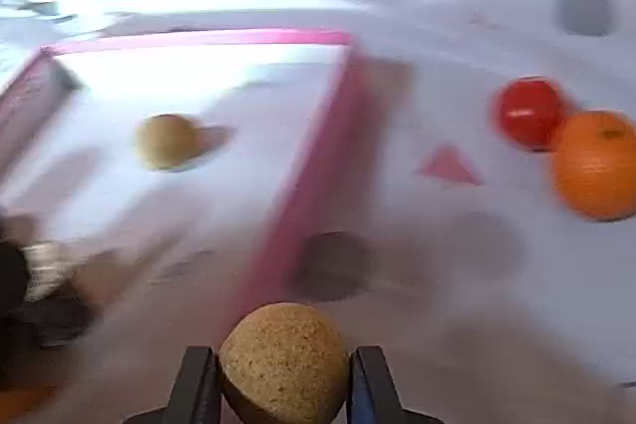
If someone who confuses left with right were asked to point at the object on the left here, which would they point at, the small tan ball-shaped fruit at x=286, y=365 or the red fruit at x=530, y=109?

the red fruit

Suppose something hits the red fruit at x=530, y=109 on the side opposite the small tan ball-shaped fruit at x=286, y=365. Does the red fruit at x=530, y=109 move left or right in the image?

left

